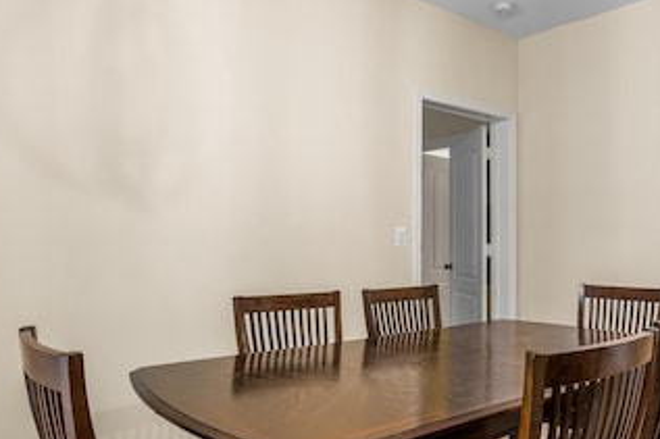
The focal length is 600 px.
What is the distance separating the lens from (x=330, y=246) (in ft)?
10.9

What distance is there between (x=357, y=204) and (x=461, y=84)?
1.21 m

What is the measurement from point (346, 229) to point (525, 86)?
1.90 meters

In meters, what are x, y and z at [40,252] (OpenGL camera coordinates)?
(-1.09, -0.14, -2.56)

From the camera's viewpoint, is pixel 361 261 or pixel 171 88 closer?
pixel 171 88

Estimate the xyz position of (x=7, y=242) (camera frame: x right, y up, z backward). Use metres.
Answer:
(-1.18, -0.09, -2.49)

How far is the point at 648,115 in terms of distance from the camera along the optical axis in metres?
3.41

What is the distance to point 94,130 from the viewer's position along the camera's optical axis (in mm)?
2691

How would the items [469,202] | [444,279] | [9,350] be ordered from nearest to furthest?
[9,350], [469,202], [444,279]

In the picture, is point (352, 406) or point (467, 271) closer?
point (352, 406)

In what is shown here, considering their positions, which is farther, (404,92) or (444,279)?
(444,279)

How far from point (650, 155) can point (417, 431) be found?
9.75ft

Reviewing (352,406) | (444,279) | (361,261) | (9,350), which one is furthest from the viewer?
(444,279)

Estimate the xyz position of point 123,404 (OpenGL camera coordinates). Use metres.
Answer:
(-0.85, -0.80, -2.72)

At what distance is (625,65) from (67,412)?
11.8 feet

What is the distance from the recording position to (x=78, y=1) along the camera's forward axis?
105 inches

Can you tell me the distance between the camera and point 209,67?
298 cm

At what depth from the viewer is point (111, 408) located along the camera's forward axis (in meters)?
2.69

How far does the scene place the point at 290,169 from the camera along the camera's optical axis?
321cm

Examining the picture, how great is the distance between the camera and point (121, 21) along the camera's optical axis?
2.77 meters

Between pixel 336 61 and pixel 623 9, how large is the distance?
1.87m

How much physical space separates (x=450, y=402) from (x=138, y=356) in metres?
1.76

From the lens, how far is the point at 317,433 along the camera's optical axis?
1192 mm
